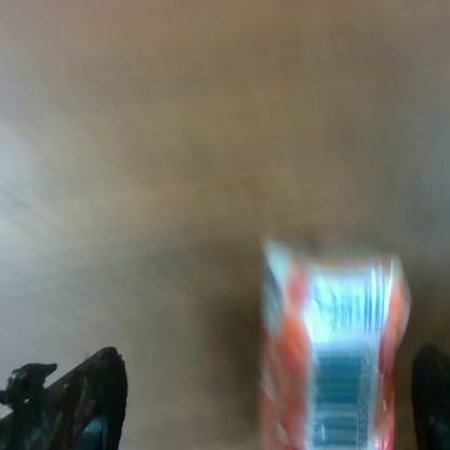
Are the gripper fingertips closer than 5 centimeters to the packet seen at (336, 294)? yes
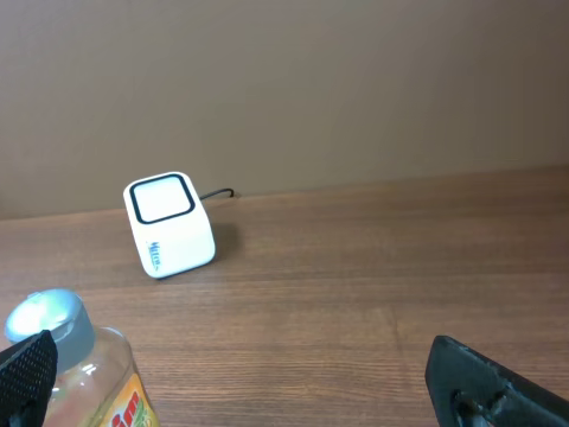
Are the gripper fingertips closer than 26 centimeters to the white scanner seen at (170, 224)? no
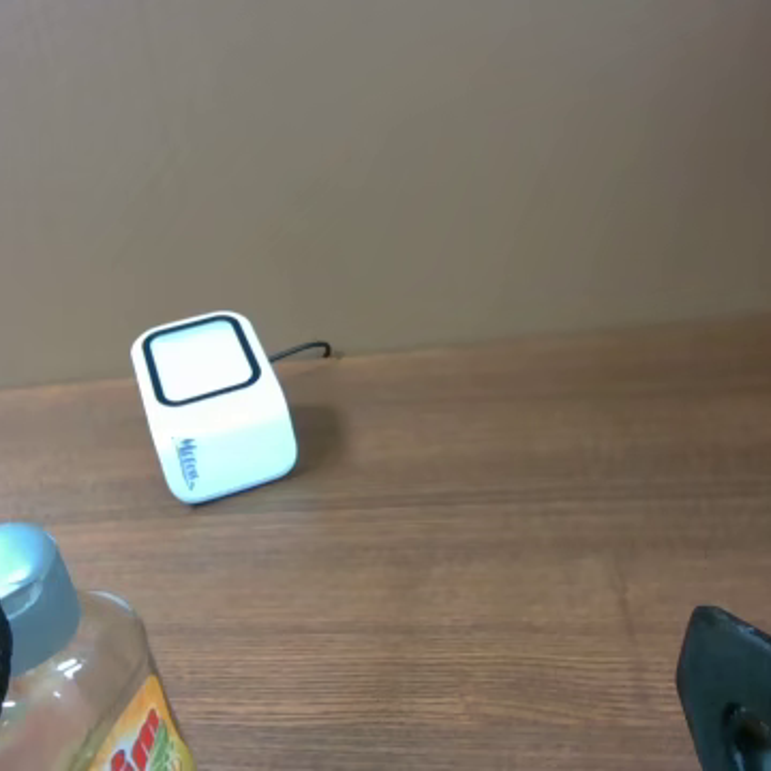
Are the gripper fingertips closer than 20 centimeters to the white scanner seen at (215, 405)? no
